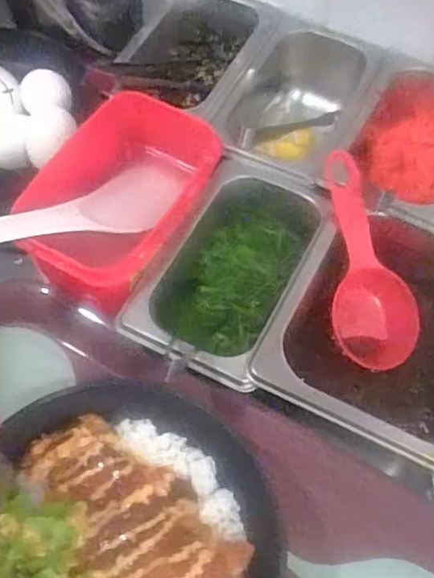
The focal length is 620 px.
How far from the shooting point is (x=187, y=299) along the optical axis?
1.500 feet

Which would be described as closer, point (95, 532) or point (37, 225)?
point (95, 532)

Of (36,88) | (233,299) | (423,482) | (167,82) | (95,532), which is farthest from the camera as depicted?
(167,82)

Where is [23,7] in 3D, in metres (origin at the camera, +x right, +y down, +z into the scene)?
(-0.159, -0.229, 0.527)

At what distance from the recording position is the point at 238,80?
53.0 cm

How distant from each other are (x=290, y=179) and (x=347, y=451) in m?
0.21

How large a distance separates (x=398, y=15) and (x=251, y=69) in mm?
125

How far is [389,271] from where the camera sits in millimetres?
443

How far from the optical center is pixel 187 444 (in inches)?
14.55

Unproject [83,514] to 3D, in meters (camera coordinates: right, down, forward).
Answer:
(-0.075, 0.127, 0.335)

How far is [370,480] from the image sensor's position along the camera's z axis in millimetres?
421

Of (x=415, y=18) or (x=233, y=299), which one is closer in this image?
(x=233, y=299)

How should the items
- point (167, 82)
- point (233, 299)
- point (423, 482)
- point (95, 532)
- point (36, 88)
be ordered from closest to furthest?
point (95, 532) < point (423, 482) < point (233, 299) < point (36, 88) < point (167, 82)

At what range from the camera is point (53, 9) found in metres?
0.52

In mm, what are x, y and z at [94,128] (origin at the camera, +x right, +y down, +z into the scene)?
(-89, -116, 460)

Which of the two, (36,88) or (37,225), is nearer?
(37,225)

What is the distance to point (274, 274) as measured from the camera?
0.47 m

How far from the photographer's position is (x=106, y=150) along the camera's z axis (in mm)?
466

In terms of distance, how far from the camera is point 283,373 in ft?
1.30

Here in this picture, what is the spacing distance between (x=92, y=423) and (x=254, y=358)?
4.41 inches

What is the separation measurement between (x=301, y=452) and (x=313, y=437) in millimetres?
13

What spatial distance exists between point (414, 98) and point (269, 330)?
26.7cm
